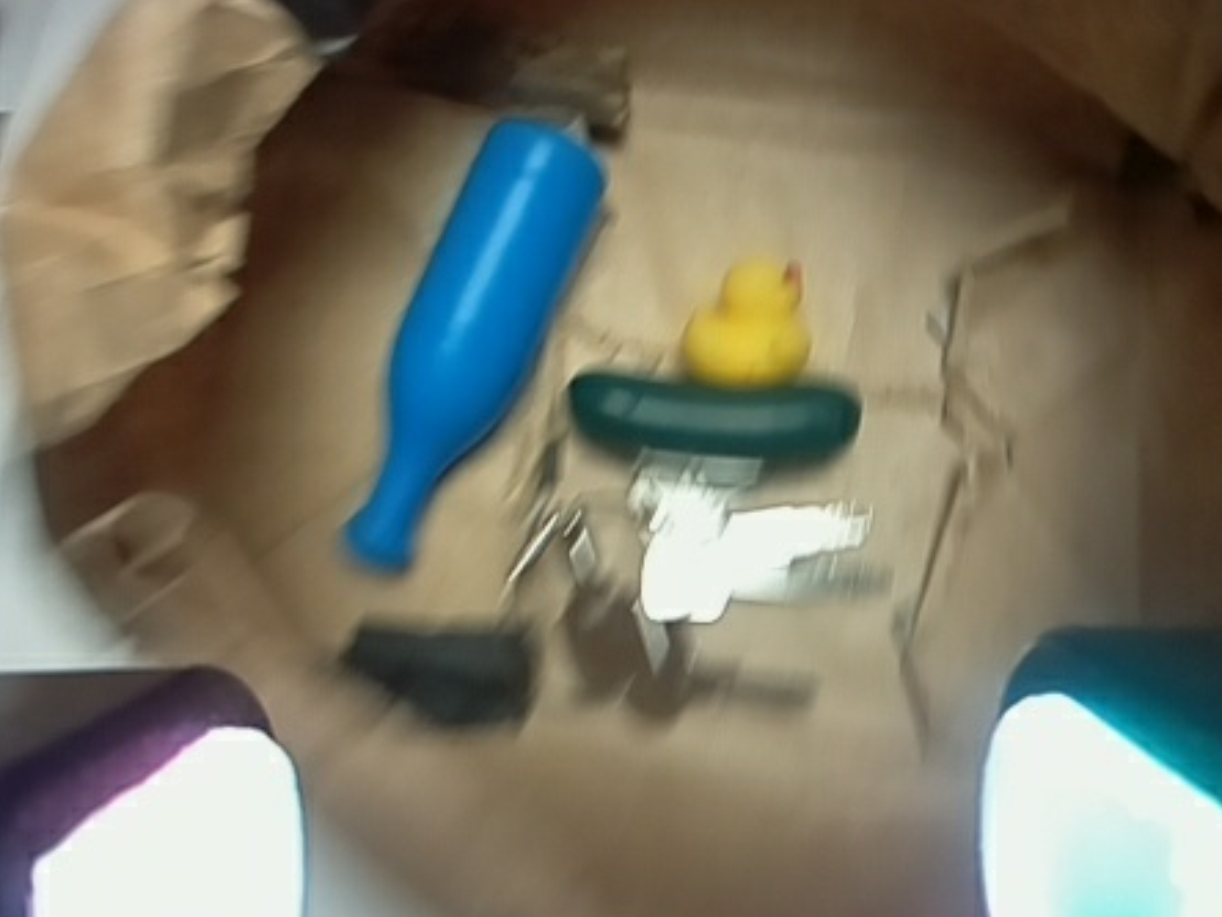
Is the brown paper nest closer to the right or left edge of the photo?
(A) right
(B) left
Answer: B
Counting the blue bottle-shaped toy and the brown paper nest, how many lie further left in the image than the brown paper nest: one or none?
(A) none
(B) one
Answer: A
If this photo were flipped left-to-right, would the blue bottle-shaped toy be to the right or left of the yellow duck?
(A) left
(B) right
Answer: B
